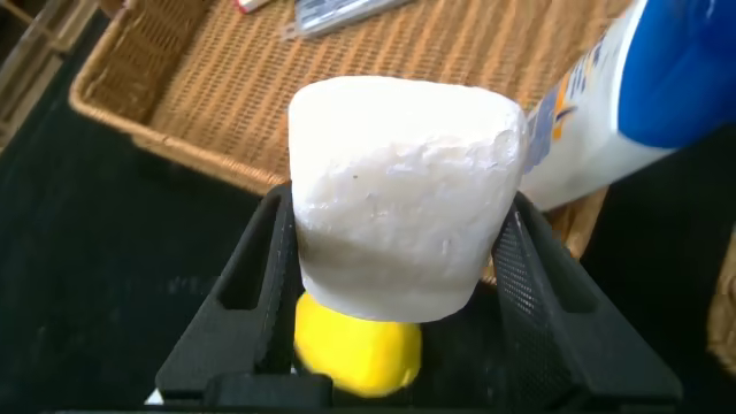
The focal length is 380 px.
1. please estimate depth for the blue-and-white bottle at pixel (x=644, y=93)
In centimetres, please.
10.5 cm
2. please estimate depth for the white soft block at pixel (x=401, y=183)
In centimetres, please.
9.9 cm
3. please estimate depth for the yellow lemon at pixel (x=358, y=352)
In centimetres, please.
20.0 cm
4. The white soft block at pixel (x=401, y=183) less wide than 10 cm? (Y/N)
Y
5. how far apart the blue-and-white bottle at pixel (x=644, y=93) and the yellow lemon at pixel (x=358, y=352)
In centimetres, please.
16.7 cm
